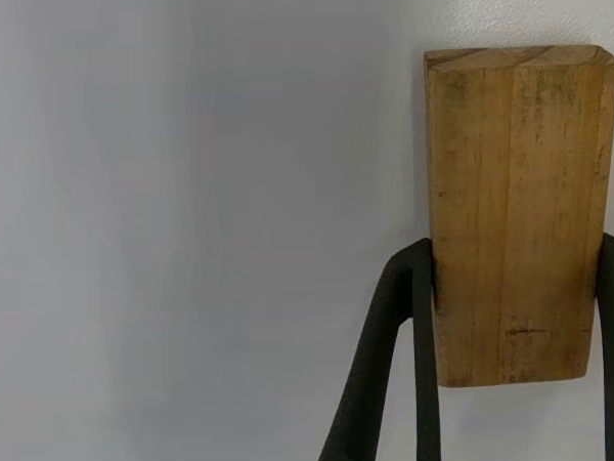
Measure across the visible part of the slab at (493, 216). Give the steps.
Real span ≈ 3.8 cm
Edge pixels: (429, 218), (604, 214)
Apparent span = sqrt((604 - 429)^2 + (218 - 214)^2) = 175 px
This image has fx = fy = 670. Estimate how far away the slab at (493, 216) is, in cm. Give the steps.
Depth = focal length * real span / apparent span = 670 * 3.8 / 175 = 14.5 cm
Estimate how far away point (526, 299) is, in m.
0.151
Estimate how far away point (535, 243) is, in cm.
14.5
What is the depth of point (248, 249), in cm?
15.8
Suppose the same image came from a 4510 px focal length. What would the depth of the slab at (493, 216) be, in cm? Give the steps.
Depth = focal length * real span / apparent span = 4510 * 3.8 / 175 = 97.9 cm
